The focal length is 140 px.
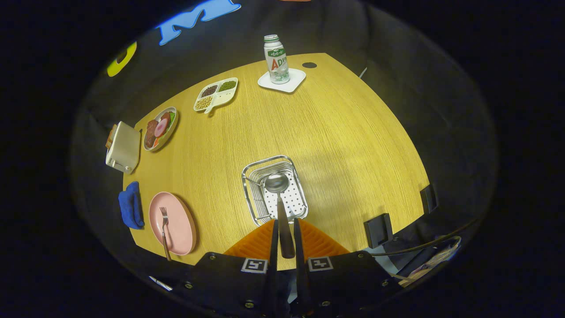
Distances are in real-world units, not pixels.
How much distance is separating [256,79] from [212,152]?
0.336 meters

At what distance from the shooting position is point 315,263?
62mm

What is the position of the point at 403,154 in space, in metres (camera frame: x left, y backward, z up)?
(-0.302, -0.274, 0.021)

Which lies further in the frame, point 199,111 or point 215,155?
point 199,111

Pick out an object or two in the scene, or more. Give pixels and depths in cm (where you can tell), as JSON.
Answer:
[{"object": "food plate", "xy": [160, 128]}, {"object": "toaster", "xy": [123, 148]}, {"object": "wooden table", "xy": [344, 132], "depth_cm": 31.1}]

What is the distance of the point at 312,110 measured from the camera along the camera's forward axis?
341 millimetres

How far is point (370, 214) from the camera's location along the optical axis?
241 millimetres

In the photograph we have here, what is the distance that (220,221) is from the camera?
261mm

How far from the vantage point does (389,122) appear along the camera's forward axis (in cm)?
30.8

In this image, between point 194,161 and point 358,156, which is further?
point 194,161

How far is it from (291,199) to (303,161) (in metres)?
0.095

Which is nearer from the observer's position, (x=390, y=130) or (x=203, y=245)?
(x=203, y=245)

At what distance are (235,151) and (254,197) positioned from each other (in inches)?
5.73

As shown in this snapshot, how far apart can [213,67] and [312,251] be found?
28.85 inches

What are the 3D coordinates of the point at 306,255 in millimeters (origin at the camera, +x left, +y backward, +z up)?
(-14, -79, -75)

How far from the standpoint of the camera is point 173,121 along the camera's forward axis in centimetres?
35.3

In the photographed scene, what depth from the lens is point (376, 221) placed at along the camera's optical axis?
0.214 m

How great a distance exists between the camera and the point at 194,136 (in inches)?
14.09
